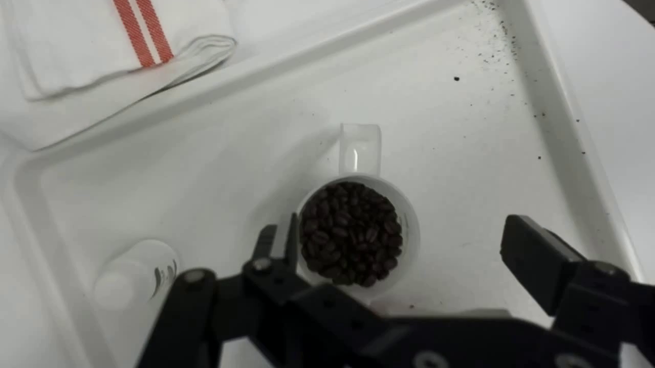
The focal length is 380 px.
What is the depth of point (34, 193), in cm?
31.4
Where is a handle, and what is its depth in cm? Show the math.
Pixel: (359, 147)
Edges: (339, 149), (381, 151)
Size in the image = sqrt((381 - 339)**2 + (151 - 149)**2) = 42 px
True size ~ 3.6 cm
Distance from the camera = focal length * true size / size in the image = 380 * 3.6 / 42 = 32.6 cm
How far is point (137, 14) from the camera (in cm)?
28.2
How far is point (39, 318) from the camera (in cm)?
31.3
